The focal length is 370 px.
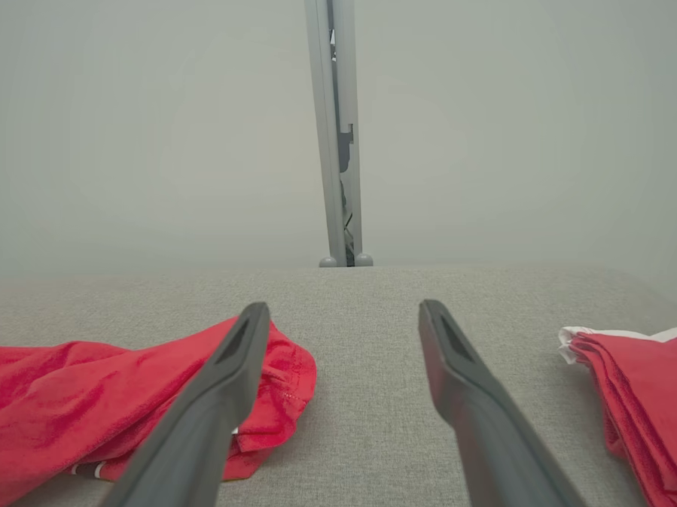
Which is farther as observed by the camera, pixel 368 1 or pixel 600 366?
pixel 368 1

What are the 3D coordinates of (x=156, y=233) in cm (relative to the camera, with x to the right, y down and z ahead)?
(-39.2, -4.2, 79.7)

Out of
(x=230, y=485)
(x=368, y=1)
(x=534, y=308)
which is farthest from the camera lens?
(x=368, y=1)

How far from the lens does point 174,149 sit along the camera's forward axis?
0.722 m

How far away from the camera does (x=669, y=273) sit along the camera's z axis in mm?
768

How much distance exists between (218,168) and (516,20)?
570mm

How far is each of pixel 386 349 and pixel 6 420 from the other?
0.867ft

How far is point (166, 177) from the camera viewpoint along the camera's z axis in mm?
746

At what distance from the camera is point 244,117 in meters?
0.694

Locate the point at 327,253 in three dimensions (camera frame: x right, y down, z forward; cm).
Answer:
(-2.7, 0.0, 80.9)

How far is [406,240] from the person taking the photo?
0.790 meters

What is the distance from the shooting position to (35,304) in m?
0.453

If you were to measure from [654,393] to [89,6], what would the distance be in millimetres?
885

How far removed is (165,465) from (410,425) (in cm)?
22.5

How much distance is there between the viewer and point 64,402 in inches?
9.21

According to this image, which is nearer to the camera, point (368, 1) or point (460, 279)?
point (460, 279)

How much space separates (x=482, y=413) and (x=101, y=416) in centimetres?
24.9

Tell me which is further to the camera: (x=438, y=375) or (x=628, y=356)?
(x=628, y=356)

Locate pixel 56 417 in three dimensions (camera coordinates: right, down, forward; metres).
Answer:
(-0.174, 0.100, 0.217)

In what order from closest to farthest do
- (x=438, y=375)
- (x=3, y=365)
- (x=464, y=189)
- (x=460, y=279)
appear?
(x=438, y=375), (x=3, y=365), (x=460, y=279), (x=464, y=189)

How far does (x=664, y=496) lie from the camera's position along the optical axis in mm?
174

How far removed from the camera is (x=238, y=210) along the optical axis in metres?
0.770

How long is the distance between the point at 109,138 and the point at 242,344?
2.596 ft
